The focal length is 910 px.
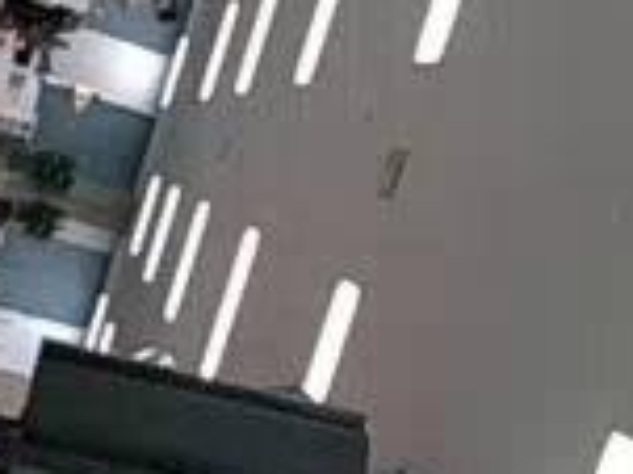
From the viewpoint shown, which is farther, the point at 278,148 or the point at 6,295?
the point at 6,295

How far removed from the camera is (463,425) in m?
3.164

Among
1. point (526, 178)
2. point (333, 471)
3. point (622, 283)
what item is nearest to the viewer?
point (333, 471)

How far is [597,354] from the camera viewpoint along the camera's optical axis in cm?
262.1

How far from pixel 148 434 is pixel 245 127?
20.853 feet

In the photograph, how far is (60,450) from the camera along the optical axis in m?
1.596

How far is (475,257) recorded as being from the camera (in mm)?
3447

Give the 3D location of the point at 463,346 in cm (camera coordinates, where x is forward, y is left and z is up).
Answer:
(333.2, -52.9, -40.1)

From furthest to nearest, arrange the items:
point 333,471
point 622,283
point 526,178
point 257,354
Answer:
point 257,354
point 526,178
point 622,283
point 333,471

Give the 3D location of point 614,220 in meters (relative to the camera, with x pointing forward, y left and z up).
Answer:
(2.731, -0.871, 0.046)

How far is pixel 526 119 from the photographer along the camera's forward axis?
11.159 feet

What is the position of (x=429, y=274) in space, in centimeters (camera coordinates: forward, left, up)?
(375.4, -45.7, -15.8)

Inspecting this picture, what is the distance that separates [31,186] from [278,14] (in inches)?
175.86

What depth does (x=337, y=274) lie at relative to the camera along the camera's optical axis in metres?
4.769

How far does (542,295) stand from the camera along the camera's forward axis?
2960 mm

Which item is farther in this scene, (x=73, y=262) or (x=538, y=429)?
(x=73, y=262)

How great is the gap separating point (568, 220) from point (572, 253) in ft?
0.458

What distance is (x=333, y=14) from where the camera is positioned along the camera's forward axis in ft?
20.560

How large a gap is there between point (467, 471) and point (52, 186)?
8800 mm

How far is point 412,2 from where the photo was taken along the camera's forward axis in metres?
4.883

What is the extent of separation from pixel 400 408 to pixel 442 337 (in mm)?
366

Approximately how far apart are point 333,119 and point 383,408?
90.54 inches
